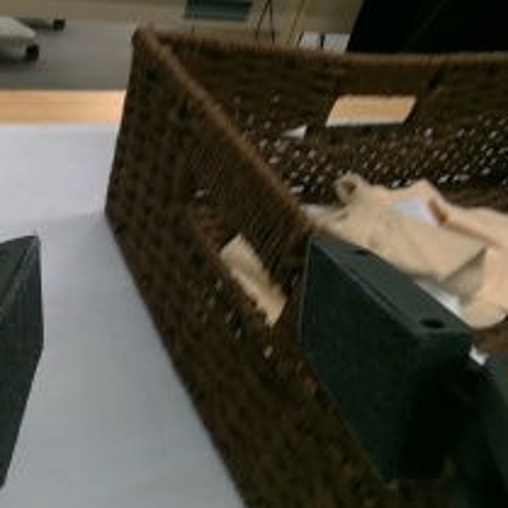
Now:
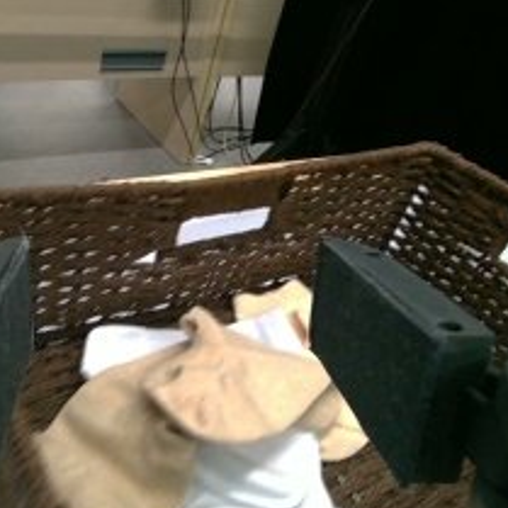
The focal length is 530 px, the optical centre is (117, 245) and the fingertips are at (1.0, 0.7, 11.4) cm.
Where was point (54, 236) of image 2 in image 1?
[226, 92]
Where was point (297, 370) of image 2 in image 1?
[445, 238]
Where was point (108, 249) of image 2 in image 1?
[266, 114]
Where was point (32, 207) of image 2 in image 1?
[215, 57]
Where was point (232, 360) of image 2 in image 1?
[390, 216]
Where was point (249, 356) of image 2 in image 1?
[404, 216]
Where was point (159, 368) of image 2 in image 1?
[324, 216]
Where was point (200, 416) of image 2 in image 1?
[375, 246]
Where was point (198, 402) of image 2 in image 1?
[370, 237]
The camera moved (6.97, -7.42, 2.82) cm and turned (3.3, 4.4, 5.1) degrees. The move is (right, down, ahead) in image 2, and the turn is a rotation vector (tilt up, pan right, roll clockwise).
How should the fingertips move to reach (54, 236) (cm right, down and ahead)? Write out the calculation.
Same point in image 1: (226, 92)
Lens distortion: small
Corrected for the turn = (226, 92) rotated by (-3.3, -4.4, -5.1) degrees = (171, 119)
Disparity in x = 171 - 54 = 117 px
Pixels from centre = 171 - 117 = 54 px
Depth = (focal length * move right - pixels from centre * move ahead) / disparity = (530 * 6.97 - 54 * 2.82) / 117 = (3694.1 - 152.28) / 117 = 3541.82 / 117 = 30.3 cm
Right of the camera = (x - centre x) * depth / focal length = (54 - 117) * 30.3 / 530 = -3.6 cm
Down from the camera = (y - centre y) * depth / focal length = (236 - 245) * 30.3 / 530 = -0.5 cm
Offset = (right, down, depth) - fingertips = (-3.6, -0.5, 30.3) - (1.0, 0.7, 11.4) = (-4.6, -1.2, 18.9) cm
Would the fingertips close on that exact spot? no
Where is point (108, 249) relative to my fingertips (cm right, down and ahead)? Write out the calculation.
Same point in image 1: (266, 114)
Lens distortion: small
Corrected for the turn = (266, 114) rotated by (-3.3, -4.4, -5.1) degrees = (211, 137)
Disparity in y = 137 - 249 = -112 px
Pixels from centre = 137 - 245 = -108 px
Depth = (focal length * move down - pixels from centre * move ahead) / disparity = (530 * (-7.42) - (-108) * 2.82) / (-112) = (-3932.6 - (-304.56)) / (-112) = -3628.04 / (-112) = 32.4 cm
Right of the camera = (x - centre x) * depth / focal length = (108 - 117) * 32.4 / 530 = -0.6 cm
Down from the camera = (y - centre y) * depth / focal length = (249 - 245) * 32.4 / 530 = 0.2 cm
Offset = (right, down, depth) - fingertips = (-0.6, 0.2, 32.4) - (1.0, 0.7, 11.4) = (-1.6, -0.5, 21.0) cm
Would the fingertips close on that exact spot? no
